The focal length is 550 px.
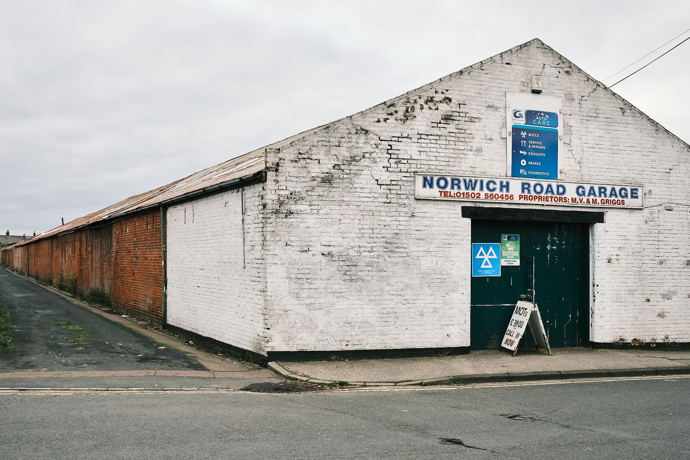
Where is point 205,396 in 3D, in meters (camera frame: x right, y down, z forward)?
(-1.88, 2.23, 7.36)

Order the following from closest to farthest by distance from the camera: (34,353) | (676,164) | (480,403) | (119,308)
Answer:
(480,403) → (34,353) → (676,164) → (119,308)

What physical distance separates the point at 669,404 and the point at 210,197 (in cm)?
888

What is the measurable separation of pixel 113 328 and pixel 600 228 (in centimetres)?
1166

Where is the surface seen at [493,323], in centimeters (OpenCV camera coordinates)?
(299, 187, 1099)

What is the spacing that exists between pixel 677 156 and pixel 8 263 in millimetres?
77247

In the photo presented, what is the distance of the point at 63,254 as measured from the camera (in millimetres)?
28719

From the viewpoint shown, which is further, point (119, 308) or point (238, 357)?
point (119, 308)

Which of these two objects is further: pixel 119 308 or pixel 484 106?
pixel 119 308

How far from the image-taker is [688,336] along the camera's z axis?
11.6 m

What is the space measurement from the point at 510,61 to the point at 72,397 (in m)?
9.62

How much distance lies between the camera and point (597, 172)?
1131 cm

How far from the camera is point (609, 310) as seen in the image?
1127cm

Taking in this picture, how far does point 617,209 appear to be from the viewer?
1137 centimetres

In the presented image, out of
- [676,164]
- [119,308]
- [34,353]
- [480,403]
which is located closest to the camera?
[480,403]

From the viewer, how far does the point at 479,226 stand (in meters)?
11.0

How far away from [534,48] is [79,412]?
10215 millimetres

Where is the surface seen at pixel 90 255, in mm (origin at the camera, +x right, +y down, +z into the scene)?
(-10293, 1035, 22141)

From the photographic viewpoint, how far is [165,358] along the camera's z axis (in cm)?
1006

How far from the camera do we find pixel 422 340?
10.1 m

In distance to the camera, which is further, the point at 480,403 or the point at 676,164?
the point at 676,164

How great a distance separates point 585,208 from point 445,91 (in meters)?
3.79

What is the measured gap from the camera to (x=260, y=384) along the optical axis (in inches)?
326
